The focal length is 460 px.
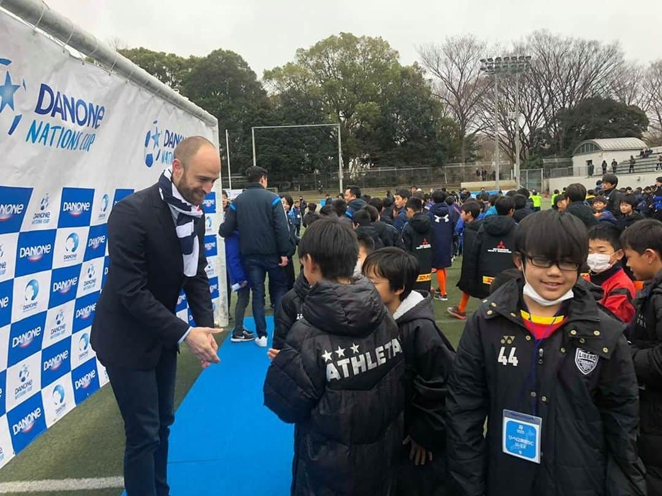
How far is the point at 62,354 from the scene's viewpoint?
273cm

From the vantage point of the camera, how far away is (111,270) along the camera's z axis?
2066mm

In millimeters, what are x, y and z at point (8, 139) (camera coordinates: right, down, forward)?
(-1502, -506, 2133)

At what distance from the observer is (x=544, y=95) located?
139ft

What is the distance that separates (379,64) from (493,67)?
12333 millimetres

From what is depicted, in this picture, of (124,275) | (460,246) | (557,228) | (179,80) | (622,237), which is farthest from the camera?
(179,80)

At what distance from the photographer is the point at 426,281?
6.25 m

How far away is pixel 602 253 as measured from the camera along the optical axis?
2.81 meters

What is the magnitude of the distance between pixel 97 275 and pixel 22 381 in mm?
883

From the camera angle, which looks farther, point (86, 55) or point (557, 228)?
point (86, 55)

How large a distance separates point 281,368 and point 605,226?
7.75 feet

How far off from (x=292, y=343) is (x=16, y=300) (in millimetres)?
1517

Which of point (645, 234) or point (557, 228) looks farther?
point (645, 234)

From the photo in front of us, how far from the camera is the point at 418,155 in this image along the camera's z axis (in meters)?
40.0

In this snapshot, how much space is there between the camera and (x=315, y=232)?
77.7 inches

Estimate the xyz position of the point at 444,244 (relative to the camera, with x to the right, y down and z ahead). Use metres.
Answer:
(1.79, -0.06, 7.25)

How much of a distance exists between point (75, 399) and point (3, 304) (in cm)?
96

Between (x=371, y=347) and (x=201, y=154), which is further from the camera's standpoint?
(x=201, y=154)

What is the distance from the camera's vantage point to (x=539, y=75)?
40750 mm

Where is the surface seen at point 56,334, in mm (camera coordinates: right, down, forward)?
(-1584, 500, 2641)

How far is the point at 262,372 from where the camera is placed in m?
4.54

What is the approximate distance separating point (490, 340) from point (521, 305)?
0.17 meters

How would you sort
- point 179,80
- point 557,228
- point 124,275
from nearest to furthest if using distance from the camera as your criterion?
point 557,228 < point 124,275 < point 179,80
